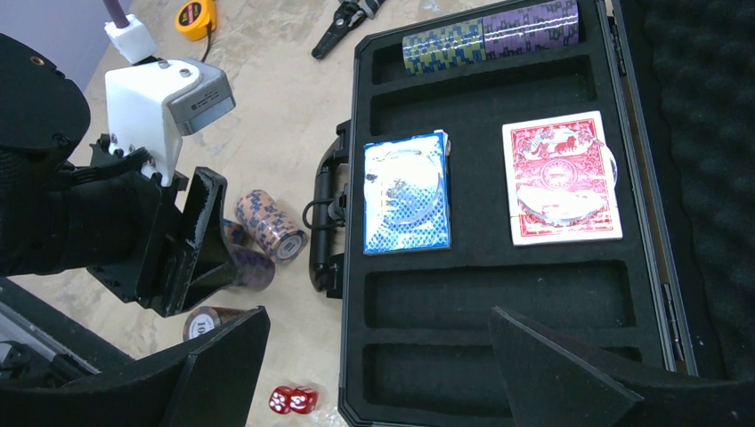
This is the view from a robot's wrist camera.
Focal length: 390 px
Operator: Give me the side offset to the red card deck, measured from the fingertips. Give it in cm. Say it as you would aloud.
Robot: Twelve centimetres to the right
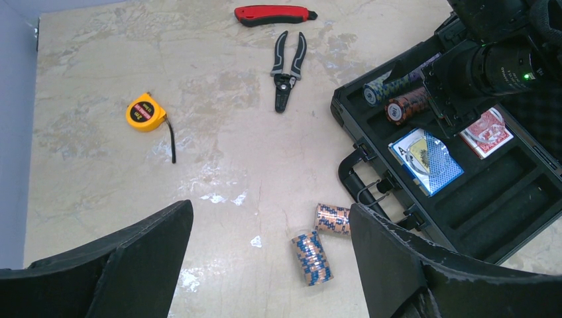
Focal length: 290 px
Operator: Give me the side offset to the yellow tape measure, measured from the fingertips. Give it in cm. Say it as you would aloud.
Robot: Twenty-two centimetres to the left
